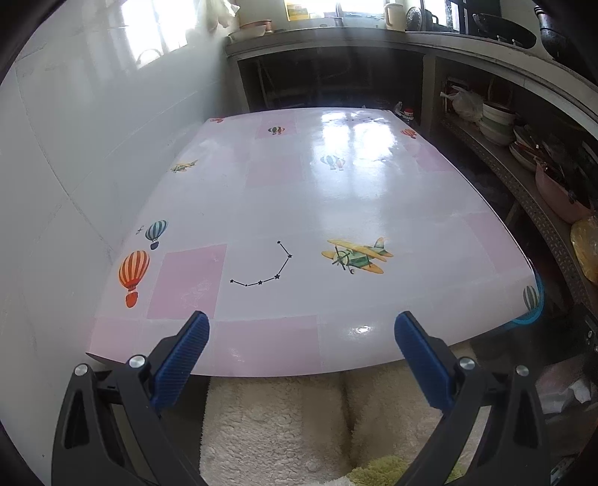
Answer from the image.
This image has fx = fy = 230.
Point (321, 343) has a depth from the camera of 17.6 cm.
From where the picture was taken, the pink table near (299, 194) is about 30.5 cm away.
The z-distance from the camera to point (406, 375) is 16.3 cm.
The real-world distance between the pink table near (299, 194) and point (382, 310) is approximately 19.0 cm.
Point (196, 80) appears at a camera distance of 59.4 cm.
Seen from the camera, point (451, 380) lies at a depth of 5.6 cm.
From point (406, 375) to point (321, 343) it is 8.4 cm.
